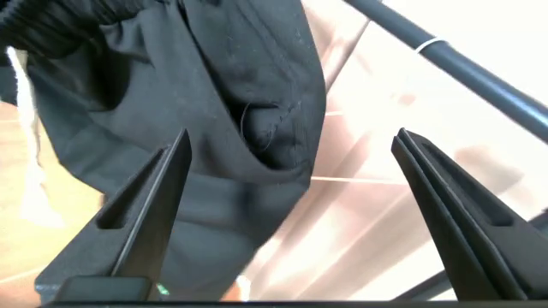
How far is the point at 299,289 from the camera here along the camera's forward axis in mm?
1044

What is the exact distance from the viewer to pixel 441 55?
29.6 centimetres

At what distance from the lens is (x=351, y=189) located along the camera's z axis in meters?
0.720

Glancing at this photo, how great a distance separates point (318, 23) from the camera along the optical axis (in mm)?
701

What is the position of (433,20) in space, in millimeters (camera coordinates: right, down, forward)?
(297, -249, 504)

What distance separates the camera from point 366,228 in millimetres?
767

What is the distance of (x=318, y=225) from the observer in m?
0.821

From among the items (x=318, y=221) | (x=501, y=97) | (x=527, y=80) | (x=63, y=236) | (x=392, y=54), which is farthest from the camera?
(x=63, y=236)

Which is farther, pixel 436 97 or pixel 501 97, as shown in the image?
pixel 436 97

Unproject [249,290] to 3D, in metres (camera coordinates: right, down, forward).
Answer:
(-0.103, 0.607, 1.247)

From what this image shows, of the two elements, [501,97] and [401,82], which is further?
[401,82]

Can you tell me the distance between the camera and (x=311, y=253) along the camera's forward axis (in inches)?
35.74

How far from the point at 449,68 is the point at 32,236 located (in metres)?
1.438

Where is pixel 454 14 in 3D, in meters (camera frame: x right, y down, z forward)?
(0.317, -0.248, 0.478)

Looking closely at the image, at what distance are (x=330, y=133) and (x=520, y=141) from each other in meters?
0.395

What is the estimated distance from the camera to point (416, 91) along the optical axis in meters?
0.552

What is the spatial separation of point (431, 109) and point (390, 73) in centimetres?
11.5

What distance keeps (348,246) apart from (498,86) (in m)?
0.664

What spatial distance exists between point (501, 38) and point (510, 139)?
162 millimetres

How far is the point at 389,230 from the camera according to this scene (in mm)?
679

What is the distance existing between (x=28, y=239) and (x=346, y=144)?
1240mm

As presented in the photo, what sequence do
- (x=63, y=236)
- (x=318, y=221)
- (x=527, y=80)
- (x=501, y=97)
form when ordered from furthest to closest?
(x=63, y=236) > (x=318, y=221) > (x=527, y=80) > (x=501, y=97)
